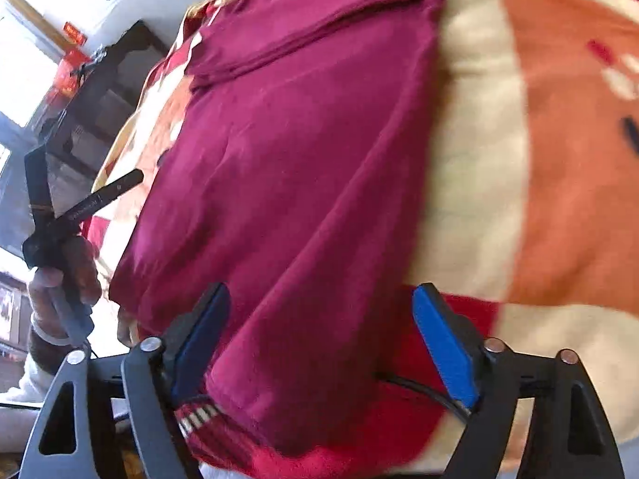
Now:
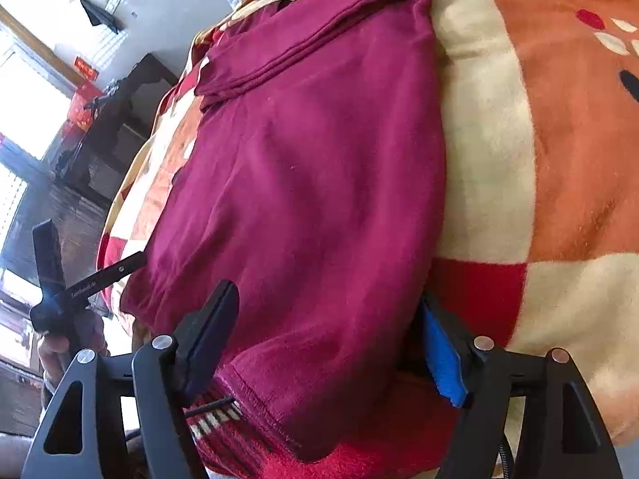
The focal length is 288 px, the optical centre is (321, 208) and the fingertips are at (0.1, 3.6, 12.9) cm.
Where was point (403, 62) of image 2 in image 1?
[403, 72]
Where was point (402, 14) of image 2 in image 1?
[407, 19]
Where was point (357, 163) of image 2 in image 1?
[346, 174]
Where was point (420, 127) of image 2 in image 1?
[412, 147]
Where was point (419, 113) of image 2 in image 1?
[413, 131]
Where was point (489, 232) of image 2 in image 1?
[469, 267]
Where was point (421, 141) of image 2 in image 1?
[411, 162]
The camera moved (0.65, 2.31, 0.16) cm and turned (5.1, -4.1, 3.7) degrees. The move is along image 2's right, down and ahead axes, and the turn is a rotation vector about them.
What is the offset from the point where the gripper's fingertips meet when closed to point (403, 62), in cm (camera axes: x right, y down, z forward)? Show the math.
Same point in image 1: (403, 72)
Lens distortion: too large to triangulate
Depth by eye ≈ 17.9 cm
Right of the camera ≈ 5.8 cm
Down from the camera ≈ -10.4 cm
From the fingertips = (right, down, depth) - fingertips = (5.8, -10.4, 17.9) - (0.1, 3.6, 12.9) = (5.7, -14.0, 5.0) cm
Would closing now pinch that exact spot? no
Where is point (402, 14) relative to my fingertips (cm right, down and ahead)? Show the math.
Same point in image 1: (407, 19)
Lens distortion: too large to triangulate
Depth by eye ≈ 20.0 cm
Right of the camera ≈ 7.0 cm
Down from the camera ≈ -16.8 cm
From the fingertips = (right, down, depth) - fingertips = (7.0, -16.8, 20.0) - (0.1, 3.6, 12.9) = (6.9, -20.4, 7.1) cm
Would closing now pinch that exact spot? no
